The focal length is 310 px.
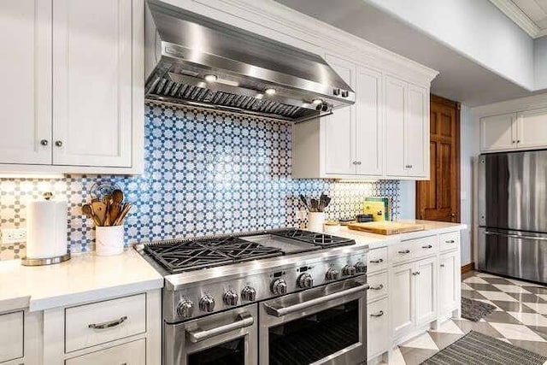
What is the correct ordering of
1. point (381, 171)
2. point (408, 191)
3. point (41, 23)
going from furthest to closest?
point (408, 191) → point (381, 171) → point (41, 23)

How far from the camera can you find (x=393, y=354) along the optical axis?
7.70 ft

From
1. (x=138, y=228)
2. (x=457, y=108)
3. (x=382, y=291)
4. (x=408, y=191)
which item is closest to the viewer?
(x=138, y=228)

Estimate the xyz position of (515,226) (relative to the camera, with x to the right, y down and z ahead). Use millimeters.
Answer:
(3166, 570, 4035)

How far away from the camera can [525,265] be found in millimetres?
3967

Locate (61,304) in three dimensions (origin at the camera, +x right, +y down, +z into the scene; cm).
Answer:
(-75, 43, 109)

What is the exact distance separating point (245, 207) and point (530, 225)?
3835 mm

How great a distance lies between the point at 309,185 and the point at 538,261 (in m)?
3.36

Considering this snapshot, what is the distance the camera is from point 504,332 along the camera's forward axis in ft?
8.79

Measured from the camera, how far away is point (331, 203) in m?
2.81

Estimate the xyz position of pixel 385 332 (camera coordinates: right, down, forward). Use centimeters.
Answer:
(80, 108, 221)

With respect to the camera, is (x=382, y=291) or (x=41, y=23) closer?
(x=41, y=23)

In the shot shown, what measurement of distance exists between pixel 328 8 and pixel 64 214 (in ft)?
6.61

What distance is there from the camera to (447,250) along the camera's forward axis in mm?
2844

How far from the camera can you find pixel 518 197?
4004 millimetres

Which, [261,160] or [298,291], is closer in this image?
[298,291]

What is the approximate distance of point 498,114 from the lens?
4.29 metres

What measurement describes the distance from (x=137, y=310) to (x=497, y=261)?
4.72 meters

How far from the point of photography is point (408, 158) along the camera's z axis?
296cm

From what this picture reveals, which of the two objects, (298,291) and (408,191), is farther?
(408,191)

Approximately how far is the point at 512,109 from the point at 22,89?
17.0ft

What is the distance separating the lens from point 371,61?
261 centimetres

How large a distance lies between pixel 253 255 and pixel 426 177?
2.33 meters
